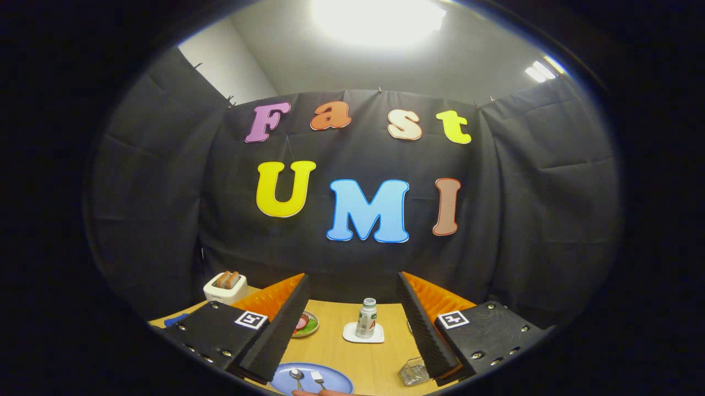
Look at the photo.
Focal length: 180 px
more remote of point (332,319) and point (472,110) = point (472,110)
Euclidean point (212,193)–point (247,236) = 38.7 cm
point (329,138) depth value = 81.1 cm
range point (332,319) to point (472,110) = 147.6 cm
